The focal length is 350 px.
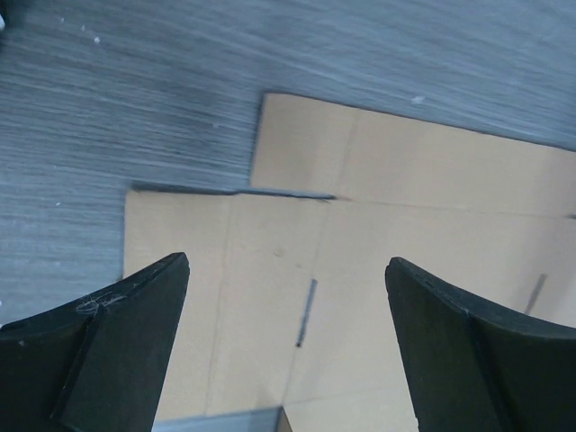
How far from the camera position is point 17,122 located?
161 millimetres

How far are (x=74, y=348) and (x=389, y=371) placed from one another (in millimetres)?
307

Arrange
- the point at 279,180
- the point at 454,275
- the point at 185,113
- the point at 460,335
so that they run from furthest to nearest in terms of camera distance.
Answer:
the point at 454,275, the point at 279,180, the point at 185,113, the point at 460,335

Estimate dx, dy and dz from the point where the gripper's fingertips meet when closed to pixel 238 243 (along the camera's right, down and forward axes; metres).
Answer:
(-0.029, -0.001, 0.073)

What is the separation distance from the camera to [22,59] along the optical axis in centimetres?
15.3

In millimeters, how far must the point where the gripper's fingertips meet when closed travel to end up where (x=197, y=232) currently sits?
80

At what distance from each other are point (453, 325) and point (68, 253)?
0.626ft

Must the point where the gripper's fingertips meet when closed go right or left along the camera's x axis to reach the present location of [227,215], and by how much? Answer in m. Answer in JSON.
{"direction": "left", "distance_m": 0.035}

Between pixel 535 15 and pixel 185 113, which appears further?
pixel 535 15

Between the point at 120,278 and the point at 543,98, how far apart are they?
321mm

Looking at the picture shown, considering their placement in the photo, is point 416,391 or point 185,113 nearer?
point 416,391

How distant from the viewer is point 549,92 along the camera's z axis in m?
0.262

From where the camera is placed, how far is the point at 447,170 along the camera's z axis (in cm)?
25.7

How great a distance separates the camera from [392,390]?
334 mm

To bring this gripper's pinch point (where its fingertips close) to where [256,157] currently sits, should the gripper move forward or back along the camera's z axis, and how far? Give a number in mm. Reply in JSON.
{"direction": "forward", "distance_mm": 56}

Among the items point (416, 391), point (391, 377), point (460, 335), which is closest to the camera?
point (460, 335)

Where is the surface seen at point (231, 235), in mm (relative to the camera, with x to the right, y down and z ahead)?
(-35, 11, 218)

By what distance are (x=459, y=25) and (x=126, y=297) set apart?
0.239 meters

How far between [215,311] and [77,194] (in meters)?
0.110

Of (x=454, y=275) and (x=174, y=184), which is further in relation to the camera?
(x=454, y=275)

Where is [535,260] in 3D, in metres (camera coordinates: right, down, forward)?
(0.238, 0.041, 0.335)

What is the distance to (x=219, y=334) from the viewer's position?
0.799ft

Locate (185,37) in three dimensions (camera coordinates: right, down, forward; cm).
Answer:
(-5.0, -8.8, 17.1)

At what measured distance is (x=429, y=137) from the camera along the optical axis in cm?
24.0

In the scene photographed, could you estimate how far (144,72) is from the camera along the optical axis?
6.72 inches

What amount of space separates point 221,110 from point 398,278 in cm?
12.5

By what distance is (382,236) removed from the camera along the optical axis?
0.259 m
